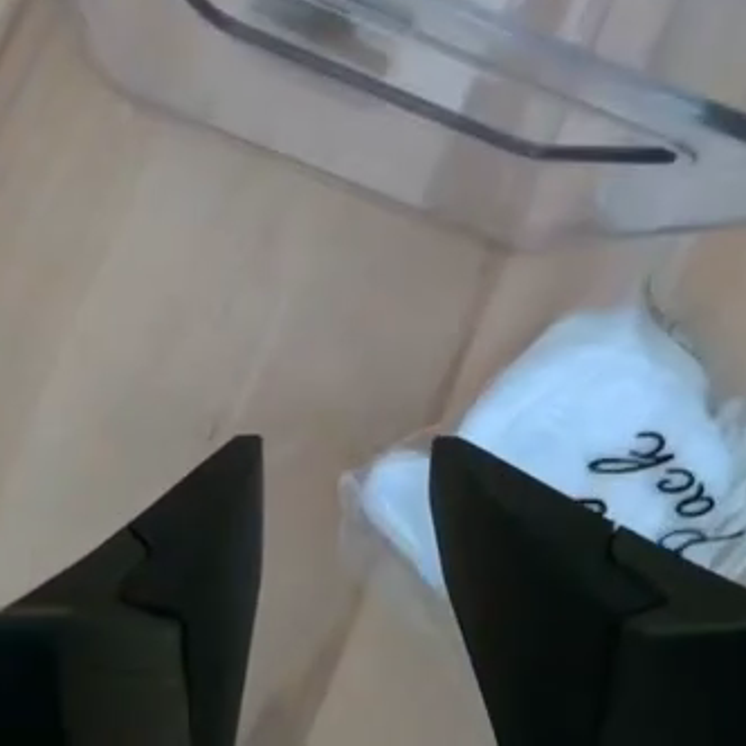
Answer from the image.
Question: Current distance from fingertips to the packet at (616, 466)? A rough figure will do.
Answer: 0.08 metres

